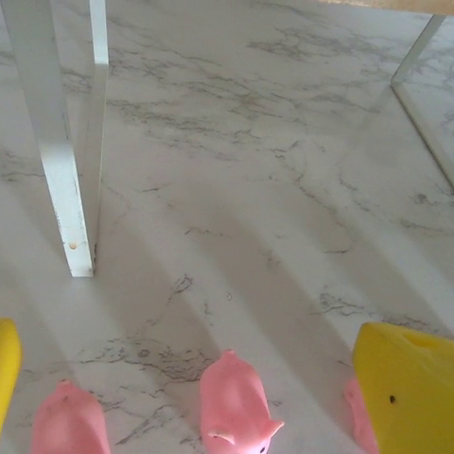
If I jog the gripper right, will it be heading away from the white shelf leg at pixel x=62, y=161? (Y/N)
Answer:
Y
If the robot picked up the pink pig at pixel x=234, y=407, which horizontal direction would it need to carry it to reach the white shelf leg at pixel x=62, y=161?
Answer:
left
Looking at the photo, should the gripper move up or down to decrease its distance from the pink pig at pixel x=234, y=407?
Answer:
down
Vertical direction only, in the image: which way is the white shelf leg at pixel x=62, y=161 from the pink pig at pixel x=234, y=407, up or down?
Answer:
up
